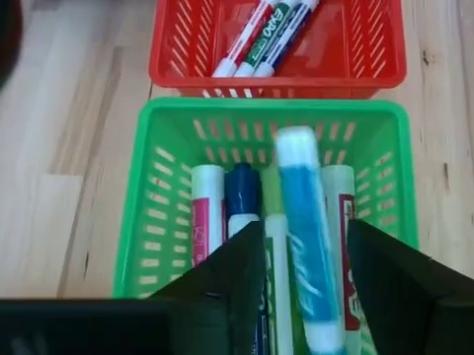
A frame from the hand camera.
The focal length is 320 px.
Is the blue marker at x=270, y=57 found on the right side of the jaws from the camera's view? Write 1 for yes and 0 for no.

0

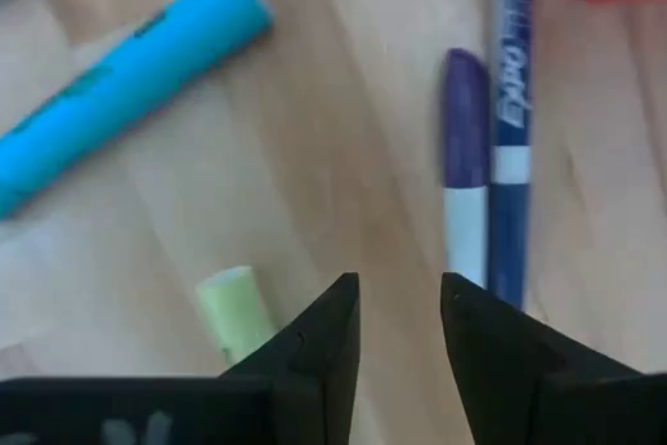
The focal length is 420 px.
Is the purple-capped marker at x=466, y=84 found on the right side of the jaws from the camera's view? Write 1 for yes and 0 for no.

1

